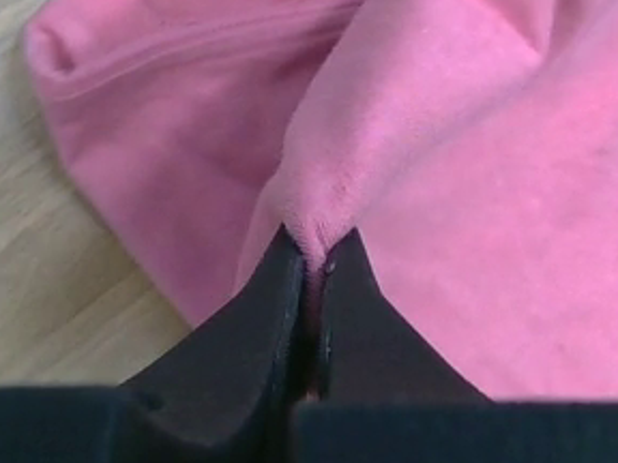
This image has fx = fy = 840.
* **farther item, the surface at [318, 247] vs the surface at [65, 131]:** The surface at [65, 131].
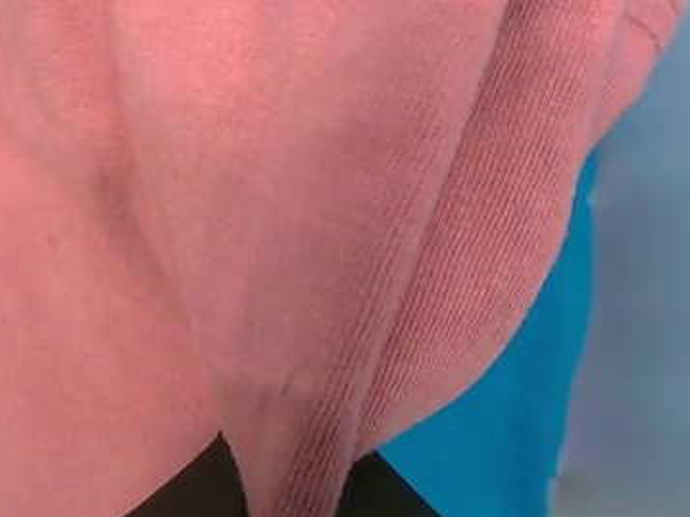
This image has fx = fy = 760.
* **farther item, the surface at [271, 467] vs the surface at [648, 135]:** The surface at [648, 135].
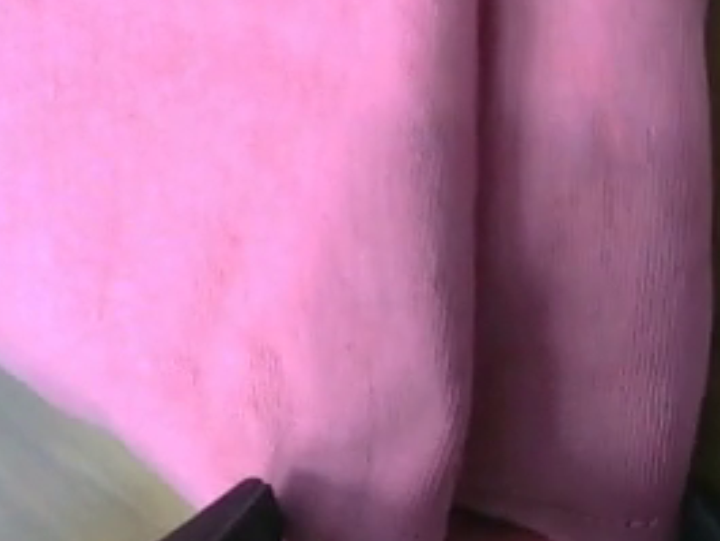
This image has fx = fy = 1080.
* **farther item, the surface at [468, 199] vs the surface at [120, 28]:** The surface at [120, 28].
